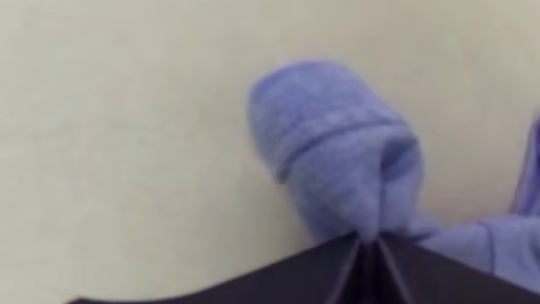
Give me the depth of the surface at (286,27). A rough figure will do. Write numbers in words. twenty-three centimetres
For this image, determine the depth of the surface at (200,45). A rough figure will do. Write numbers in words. twenty-two centimetres
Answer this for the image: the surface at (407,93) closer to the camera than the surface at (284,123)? no
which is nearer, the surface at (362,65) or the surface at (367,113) the surface at (367,113)
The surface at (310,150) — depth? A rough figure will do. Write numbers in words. eleven centimetres
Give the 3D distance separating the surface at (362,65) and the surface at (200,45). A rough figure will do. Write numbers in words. nine centimetres
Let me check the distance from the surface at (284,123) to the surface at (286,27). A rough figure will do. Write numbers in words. twelve centimetres
